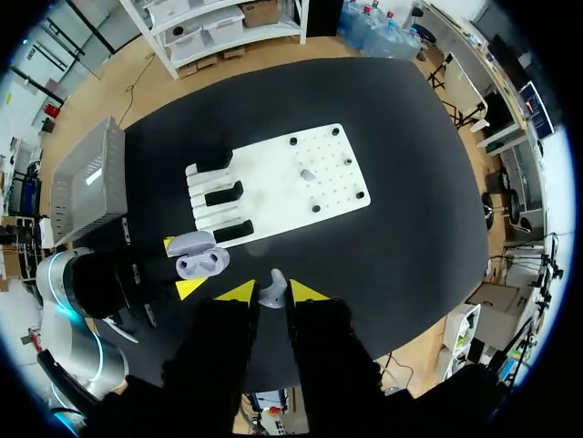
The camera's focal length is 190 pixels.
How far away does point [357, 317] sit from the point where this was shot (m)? 0.293 m
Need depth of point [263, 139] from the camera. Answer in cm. 32.2 cm
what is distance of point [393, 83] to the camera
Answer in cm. 33.1 cm
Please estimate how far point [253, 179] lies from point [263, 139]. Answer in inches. 3.0 in
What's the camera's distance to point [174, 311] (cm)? 29.8 cm
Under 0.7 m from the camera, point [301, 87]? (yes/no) Yes
